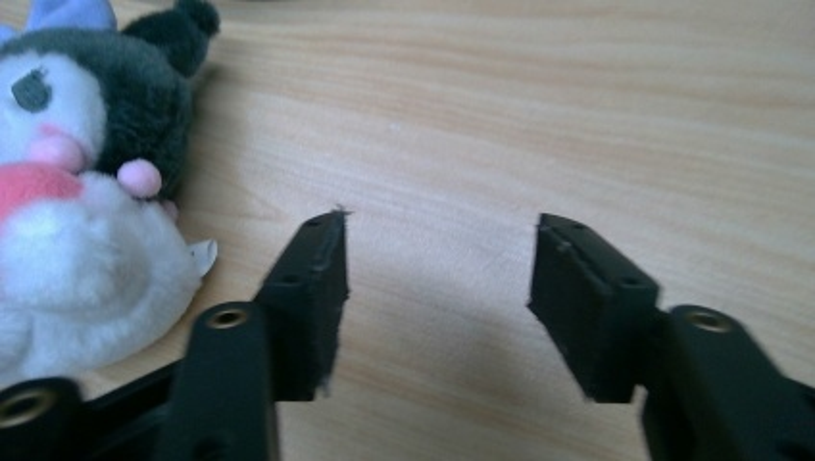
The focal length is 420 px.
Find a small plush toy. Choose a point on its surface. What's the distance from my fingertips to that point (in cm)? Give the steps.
Where the fingertips would meet: pixel (439, 254), depth ≈ 11.2 cm
Small plush toy: pixel (100, 279), depth ≈ 8.1 cm
Ahead = object depth − fingertip depth = 8.1 − 11.2 = -3.1 cm
Right of the fingertips ≈ -6.9 cm
Down from the fingertips ≈ 0.3 cm
Straight-line distance = √(ahead² + right² + down²) = √((-3.1)² + (-6.9)² + 0.3²) = 7.6 cm
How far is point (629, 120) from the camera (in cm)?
15.5
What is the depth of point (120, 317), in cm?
9.1
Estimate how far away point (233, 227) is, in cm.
13.7
